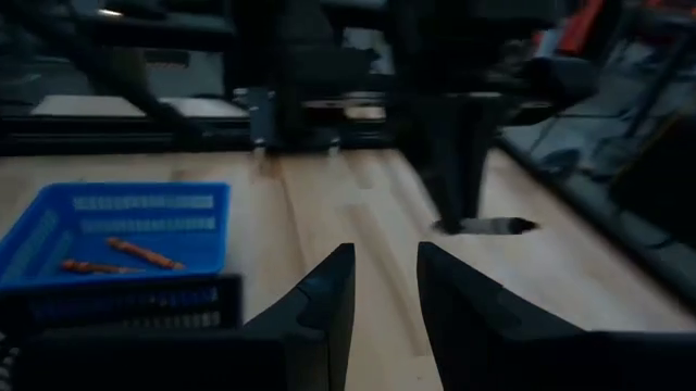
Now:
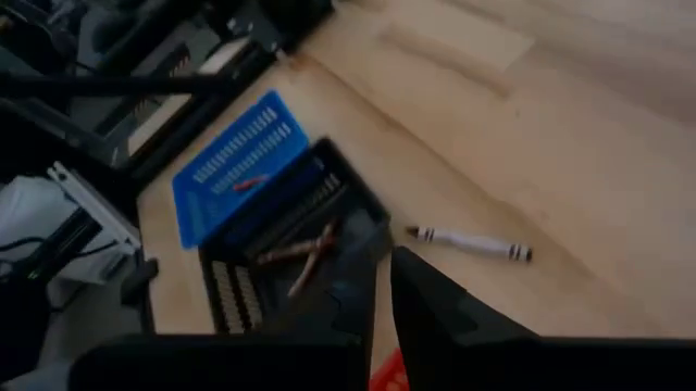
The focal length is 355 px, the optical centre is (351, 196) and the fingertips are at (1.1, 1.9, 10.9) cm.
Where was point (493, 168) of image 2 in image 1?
out of view
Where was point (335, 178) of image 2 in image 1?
[217, 317]
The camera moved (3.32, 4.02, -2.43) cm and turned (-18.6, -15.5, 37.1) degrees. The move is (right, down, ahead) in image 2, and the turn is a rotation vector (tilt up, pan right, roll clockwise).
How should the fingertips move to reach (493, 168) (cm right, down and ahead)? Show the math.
In image 1: out of view, so can't triangulate
Depth ~ 27.0 cm
Right of the camera = (x - centre x) * depth / focal length = (493 - 351) * 27.0 / 355 = 10.8 cm
Down from the camera = (y - centre y) * depth / focal length = (168 - 196) * 27.0 / 355 = -2.1 cm
From the fingertips = (right, down, depth) - fingertips = (10.8, -2.1, 27.0) - (1.1, 1.9, 10.9) = (9.7, -4.0, 16.1) cm
Between the fingers? no
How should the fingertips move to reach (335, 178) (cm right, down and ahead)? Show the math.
In image 1: (217, 317)
Lens distortion: small
Without the rotation = (217, 317) rotated by (18.6, 15.5, -37.1) degrees = (373, 223)
Disparity in y = 223 - 178 = 45 px
Pixels from centre = 223 - 196 = 27 px
Depth = (focal length * move down - pixels from centre * move ahead) / disparity = (355 * 4.02 - 27 * (-2.43)) / 45 = (1427.1 - (-65.61)) / 45 = 1492.71 / 45 = 33.2 cm
Right of the camera = (x - centre x) * depth / focal length = (335 - 351) * 33.2 / 355 = -1.5 cm
Down from the camera = (y - centre y) * depth / focal length = (178 - 196) * 33.2 / 355 = -1.7 cm
From the fingertips = (right, down, depth) - fingertips = (-1.5, -1.7, 33.2) - (1.1, 1.9, 10.9) = (-2.6, -3.6, 22.3) cm
Between the fingers? no
